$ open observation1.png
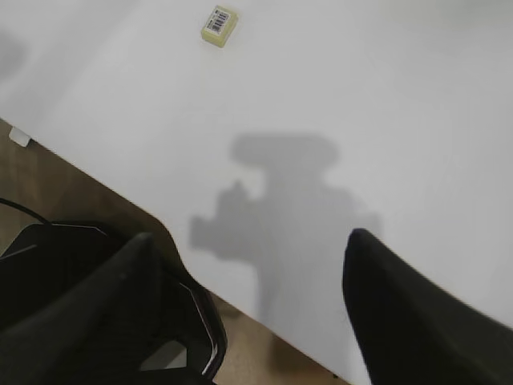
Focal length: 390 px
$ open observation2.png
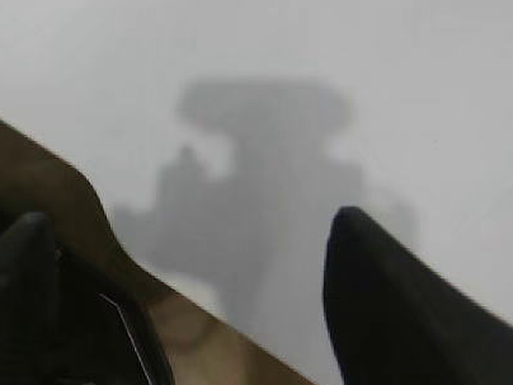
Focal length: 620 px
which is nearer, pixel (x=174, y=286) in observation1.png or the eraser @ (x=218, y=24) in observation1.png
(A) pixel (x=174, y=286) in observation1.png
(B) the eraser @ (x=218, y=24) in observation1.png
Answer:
(B) the eraser @ (x=218, y=24) in observation1.png
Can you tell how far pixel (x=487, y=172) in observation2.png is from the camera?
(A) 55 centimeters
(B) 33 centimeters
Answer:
(B) 33 centimeters
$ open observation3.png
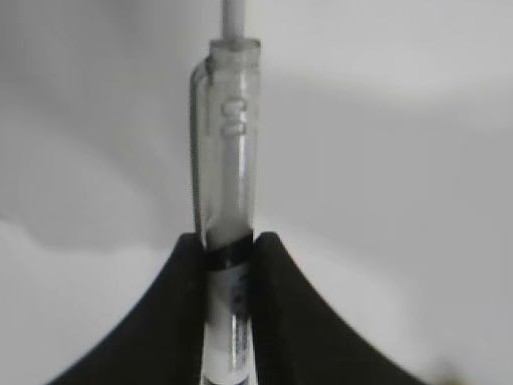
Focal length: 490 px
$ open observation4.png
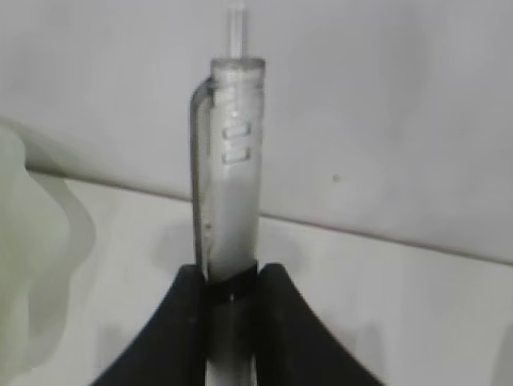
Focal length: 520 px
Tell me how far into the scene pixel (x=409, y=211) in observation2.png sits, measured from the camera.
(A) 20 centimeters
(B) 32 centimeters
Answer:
(B) 32 centimeters
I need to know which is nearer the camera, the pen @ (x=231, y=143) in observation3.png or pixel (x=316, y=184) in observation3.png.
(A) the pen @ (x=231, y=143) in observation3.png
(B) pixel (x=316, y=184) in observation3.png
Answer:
(A) the pen @ (x=231, y=143) in observation3.png
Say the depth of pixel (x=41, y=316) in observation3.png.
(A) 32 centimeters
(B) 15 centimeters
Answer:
(B) 15 centimeters
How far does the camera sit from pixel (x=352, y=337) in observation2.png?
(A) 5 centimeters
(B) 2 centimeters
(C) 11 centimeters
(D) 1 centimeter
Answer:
(C) 11 centimeters
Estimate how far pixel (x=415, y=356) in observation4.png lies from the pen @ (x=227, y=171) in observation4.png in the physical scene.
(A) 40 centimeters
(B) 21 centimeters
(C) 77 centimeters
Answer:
(B) 21 centimeters
